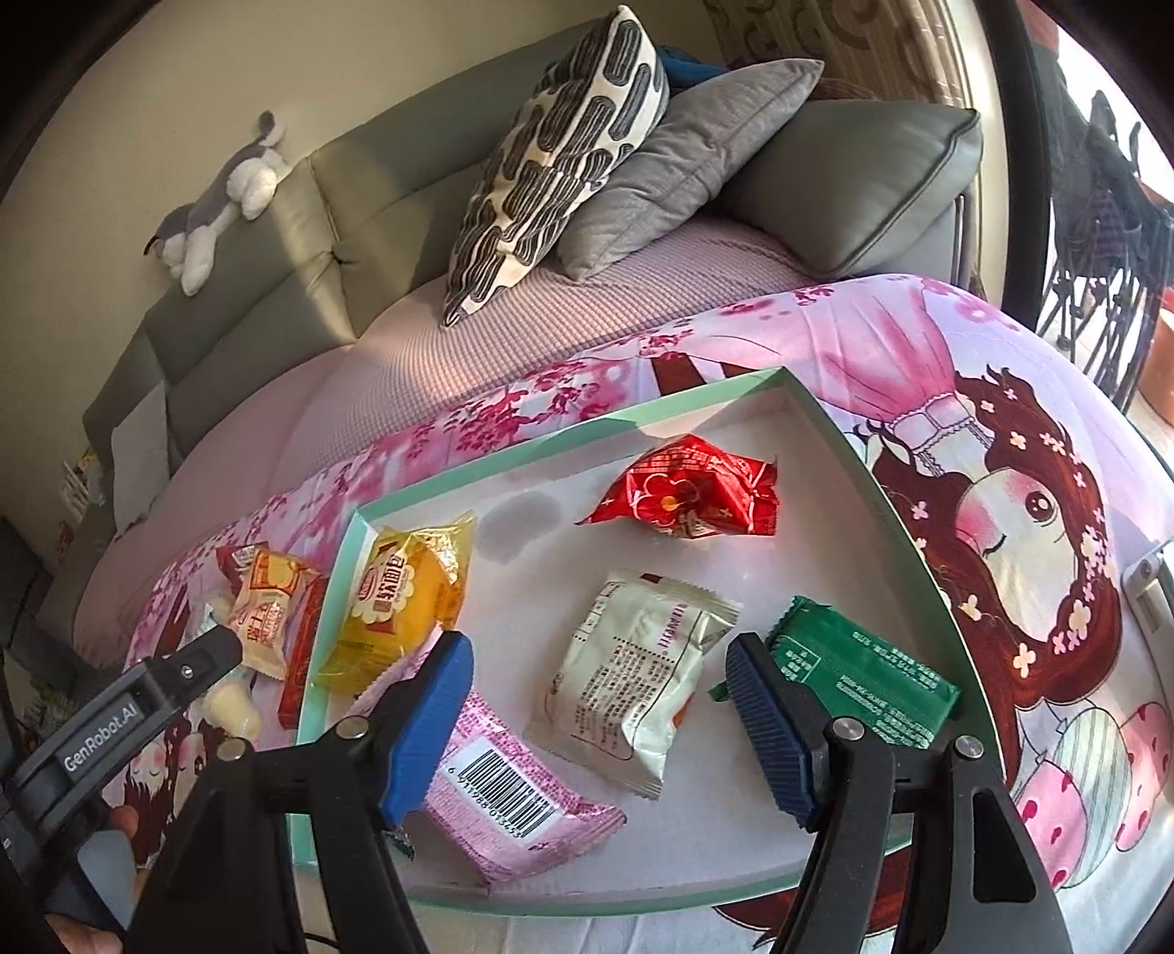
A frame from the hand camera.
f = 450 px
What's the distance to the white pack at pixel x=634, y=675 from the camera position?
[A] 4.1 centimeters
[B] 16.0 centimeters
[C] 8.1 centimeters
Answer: [B]
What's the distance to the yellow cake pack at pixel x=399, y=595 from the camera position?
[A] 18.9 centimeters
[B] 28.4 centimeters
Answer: [A]
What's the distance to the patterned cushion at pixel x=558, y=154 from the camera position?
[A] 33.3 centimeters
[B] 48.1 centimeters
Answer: [A]
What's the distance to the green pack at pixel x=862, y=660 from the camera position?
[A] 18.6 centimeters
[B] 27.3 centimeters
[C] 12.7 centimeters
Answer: [C]
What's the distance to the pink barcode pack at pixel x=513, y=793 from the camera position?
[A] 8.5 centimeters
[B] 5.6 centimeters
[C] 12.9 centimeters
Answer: [C]
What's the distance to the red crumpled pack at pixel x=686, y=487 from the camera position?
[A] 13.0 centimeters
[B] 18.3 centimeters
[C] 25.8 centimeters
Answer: [B]
